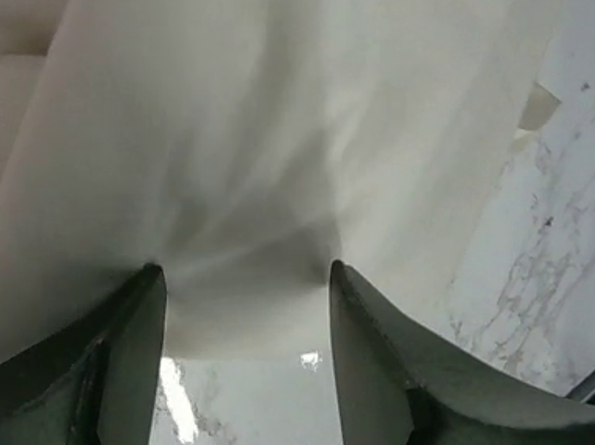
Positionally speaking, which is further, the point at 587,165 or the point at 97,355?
the point at 587,165

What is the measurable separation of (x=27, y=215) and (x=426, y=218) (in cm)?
12.7

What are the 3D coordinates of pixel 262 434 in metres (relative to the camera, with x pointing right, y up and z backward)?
(-0.016, -0.095, -0.276)

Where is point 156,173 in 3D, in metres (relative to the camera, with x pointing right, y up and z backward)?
(-0.031, 0.011, -0.131)

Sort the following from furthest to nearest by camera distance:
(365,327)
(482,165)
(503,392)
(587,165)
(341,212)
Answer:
(587,165)
(482,165)
(341,212)
(365,327)
(503,392)

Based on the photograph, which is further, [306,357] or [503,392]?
[306,357]

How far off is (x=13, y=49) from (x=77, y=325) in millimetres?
64

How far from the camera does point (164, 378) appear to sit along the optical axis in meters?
0.220

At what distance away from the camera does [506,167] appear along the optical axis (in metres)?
0.301

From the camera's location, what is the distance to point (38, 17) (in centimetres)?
12.2

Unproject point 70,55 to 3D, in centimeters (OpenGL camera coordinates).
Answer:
(-4.2, 3.1, -11.0)

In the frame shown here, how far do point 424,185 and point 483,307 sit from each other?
188 mm

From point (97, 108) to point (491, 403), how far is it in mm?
87

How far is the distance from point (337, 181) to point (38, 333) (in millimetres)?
82

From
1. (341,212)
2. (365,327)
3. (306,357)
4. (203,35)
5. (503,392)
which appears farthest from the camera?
(306,357)

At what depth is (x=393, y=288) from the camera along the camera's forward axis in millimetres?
206

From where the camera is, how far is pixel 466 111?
7.52 inches

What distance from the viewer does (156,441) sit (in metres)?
0.233

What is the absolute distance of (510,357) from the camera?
0.416 meters

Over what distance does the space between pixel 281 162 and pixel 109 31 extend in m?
0.054

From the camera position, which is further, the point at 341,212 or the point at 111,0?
the point at 341,212

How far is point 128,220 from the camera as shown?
0.130 meters

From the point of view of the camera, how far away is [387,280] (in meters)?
0.199
